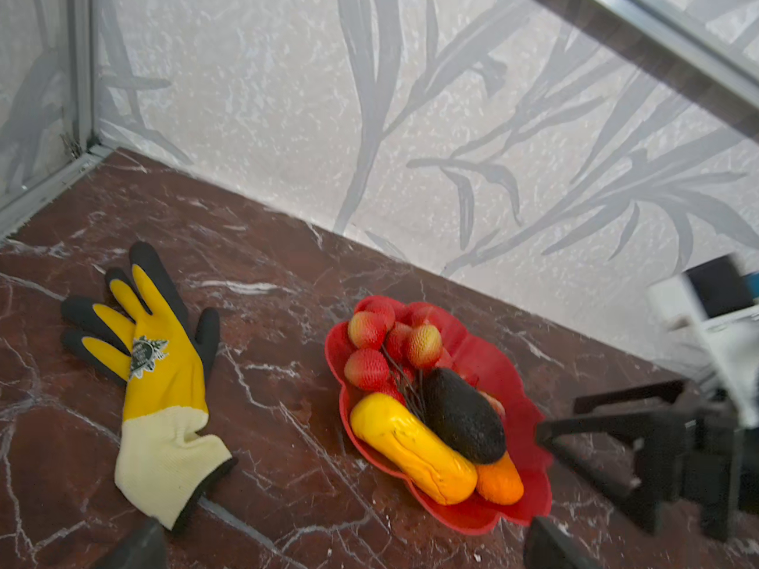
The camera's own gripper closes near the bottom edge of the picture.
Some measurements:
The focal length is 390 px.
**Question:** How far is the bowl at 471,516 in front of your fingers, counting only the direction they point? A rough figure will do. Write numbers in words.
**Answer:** One hundred fifty-three millimetres

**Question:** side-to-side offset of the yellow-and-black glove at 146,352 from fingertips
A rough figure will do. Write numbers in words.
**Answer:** One hundred fifty millimetres to the left

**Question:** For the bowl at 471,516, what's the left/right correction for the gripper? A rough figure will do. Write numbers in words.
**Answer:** One hundred six millimetres to the right

